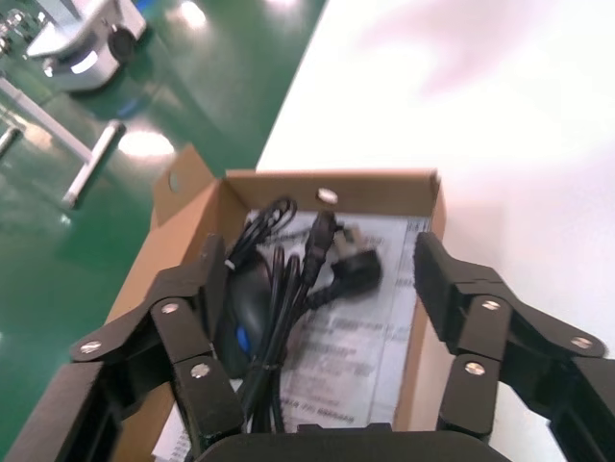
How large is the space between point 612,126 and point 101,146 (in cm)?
170.3

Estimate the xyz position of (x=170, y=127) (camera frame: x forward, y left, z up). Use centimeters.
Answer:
(163.1, 54.1, 40.7)

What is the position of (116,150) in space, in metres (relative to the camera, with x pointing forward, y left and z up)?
(1.648, 0.765, 0.322)

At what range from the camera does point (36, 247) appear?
1.48 meters

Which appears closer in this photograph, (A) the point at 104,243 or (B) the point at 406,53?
(B) the point at 406,53

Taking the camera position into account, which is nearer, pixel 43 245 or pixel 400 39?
pixel 400 39

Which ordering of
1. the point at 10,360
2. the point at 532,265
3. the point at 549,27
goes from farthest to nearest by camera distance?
1. the point at 10,360
2. the point at 549,27
3. the point at 532,265

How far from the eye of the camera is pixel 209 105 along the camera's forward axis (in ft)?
5.37

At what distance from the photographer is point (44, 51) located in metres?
1.86

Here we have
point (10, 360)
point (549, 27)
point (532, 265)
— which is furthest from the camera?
point (10, 360)

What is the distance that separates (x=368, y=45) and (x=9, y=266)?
1.51 metres

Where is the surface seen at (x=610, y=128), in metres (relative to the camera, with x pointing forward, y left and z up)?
(0.393, -0.279, 0.094)

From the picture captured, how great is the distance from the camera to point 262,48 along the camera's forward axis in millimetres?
1751

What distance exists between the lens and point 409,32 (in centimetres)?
55.9

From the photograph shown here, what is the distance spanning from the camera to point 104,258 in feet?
4.42

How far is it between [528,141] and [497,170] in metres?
0.04

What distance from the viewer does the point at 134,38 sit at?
6.879 ft

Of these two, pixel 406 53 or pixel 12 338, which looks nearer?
pixel 406 53

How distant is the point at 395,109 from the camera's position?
493 millimetres

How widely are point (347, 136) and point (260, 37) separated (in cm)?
151.6

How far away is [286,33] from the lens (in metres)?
1.76

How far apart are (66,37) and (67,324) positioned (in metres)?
1.39

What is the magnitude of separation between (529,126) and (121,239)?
4.202 feet
